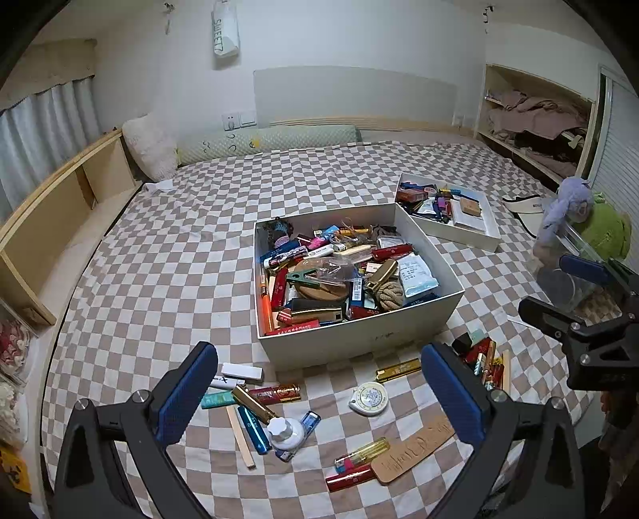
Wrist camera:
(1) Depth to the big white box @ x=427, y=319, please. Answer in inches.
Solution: 13.8 in
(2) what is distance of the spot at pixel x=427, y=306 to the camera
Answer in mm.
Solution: 321 mm
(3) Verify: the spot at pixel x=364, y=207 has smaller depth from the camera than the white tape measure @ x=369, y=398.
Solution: no
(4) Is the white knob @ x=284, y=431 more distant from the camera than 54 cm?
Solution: no
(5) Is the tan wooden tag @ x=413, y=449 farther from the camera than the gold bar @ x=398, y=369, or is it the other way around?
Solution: the gold bar
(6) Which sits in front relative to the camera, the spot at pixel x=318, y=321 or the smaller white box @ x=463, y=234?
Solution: the spot at pixel x=318, y=321
